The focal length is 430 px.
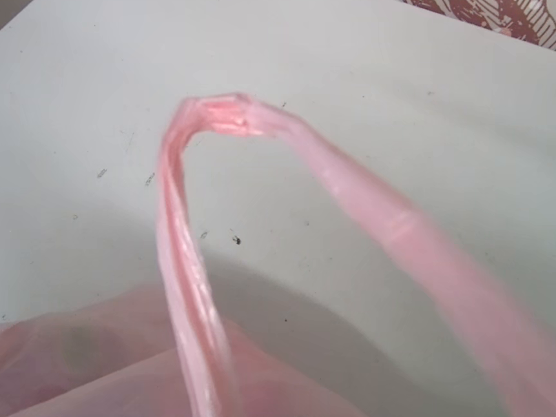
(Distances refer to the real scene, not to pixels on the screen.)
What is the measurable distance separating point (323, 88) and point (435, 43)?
103 millimetres

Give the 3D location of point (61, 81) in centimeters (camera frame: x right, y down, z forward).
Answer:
(-19.6, -10.8, 37.5)

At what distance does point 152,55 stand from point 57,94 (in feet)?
0.293

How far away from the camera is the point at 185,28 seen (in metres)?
0.396

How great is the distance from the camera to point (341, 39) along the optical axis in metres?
0.379

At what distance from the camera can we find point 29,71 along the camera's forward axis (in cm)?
38.2

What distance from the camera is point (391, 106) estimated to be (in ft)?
1.133

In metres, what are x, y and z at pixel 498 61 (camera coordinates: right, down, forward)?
(0.175, -0.111, 0.361)

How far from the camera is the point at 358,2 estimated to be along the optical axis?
1.307 feet

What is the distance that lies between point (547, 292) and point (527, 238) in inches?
1.33

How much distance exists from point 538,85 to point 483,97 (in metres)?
0.043

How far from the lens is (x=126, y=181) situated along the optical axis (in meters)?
0.325

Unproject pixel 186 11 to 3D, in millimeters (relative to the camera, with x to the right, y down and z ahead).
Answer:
(-89, -177, 406)

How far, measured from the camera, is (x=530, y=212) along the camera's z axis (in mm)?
302

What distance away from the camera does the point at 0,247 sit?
0.996 feet

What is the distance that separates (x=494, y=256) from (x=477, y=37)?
0.186m

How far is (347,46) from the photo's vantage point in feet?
1.233
